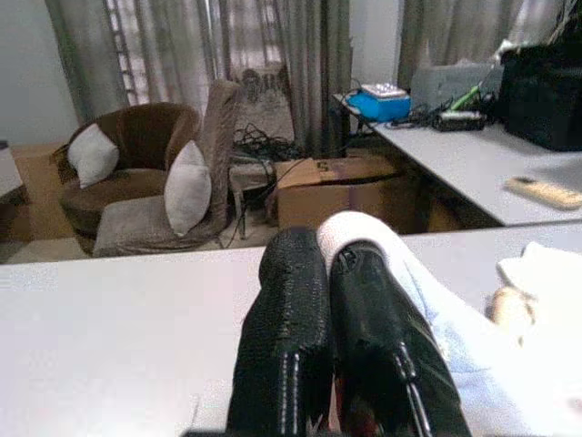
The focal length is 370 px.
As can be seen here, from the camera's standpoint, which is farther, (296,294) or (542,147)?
(542,147)

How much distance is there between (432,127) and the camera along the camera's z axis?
1102 mm

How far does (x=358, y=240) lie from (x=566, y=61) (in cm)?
105.2

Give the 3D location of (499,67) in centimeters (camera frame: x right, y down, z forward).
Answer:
(61.8, -45.1, 109.1)

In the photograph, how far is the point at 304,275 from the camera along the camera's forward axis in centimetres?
7.2

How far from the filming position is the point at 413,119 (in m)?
1.142

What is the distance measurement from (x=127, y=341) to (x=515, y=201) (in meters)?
0.632

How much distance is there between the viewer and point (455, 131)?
104.8 centimetres

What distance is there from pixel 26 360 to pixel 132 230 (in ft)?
2.705

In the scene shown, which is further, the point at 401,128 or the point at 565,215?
the point at 401,128

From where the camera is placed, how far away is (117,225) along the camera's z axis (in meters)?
1.195

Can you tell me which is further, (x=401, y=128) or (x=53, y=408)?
(x=401, y=128)

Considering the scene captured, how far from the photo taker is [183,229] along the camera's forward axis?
1.146 metres

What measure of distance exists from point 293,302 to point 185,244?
1158 mm

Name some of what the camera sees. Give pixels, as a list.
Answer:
- armchair [137,164]

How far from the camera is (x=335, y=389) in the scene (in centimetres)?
6.9

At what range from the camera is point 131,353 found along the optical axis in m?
0.380

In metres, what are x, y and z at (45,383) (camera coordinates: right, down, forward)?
(-0.235, 0.156, 0.352)
